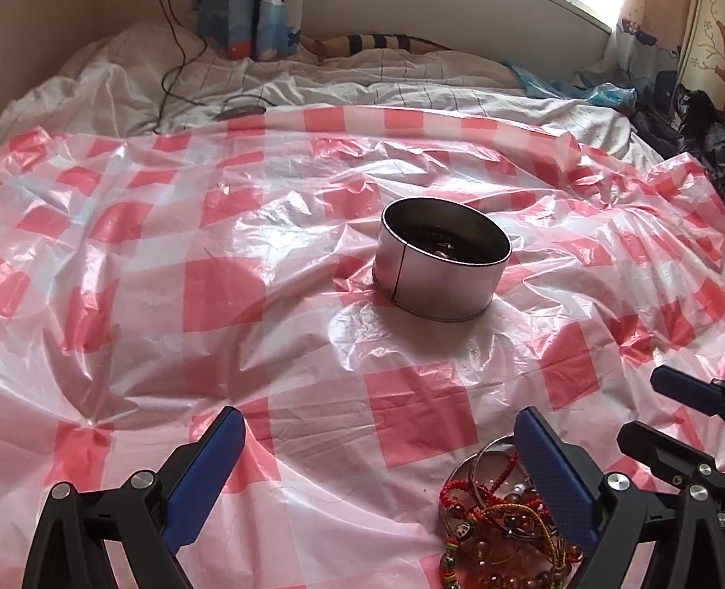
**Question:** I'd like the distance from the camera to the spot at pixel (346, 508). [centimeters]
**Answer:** 14.3 cm.

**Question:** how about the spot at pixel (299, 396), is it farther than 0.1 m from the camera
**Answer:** Yes.

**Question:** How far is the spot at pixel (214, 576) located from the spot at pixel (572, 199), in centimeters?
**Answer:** 57.2 cm.

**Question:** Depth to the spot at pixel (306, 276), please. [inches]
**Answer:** 9.3 in.

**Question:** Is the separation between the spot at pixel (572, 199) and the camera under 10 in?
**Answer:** No.

